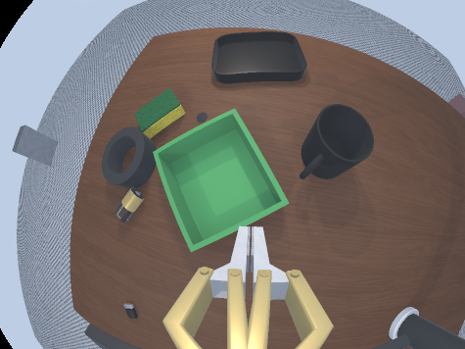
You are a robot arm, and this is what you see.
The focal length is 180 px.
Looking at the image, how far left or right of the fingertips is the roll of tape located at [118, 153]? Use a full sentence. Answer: In the left-right direction, the roll of tape located at [118, 153] is displaced from the claw by 27.9 centimetres left.
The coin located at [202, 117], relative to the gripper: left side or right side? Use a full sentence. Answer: The side of the gripper that the coin located at [202, 117] is on is the left.
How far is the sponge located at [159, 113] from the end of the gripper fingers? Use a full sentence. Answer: The Euclidean distance from the gripper fingertips to the sponge located at [159, 113] is 29.9 centimetres.
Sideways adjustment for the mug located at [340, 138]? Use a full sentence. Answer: The lateral shift required before the jaws line up with the mug located at [340, 138] is 16.1 centimetres right.
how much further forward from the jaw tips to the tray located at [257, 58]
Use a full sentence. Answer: The approach-axis offset between the TCP and the tray located at [257, 58] is 31.6 centimetres.
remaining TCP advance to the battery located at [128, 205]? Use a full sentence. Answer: The battery located at [128, 205] lies ahead of the gripper tips, along the gripper axis, by 12.9 centimetres.
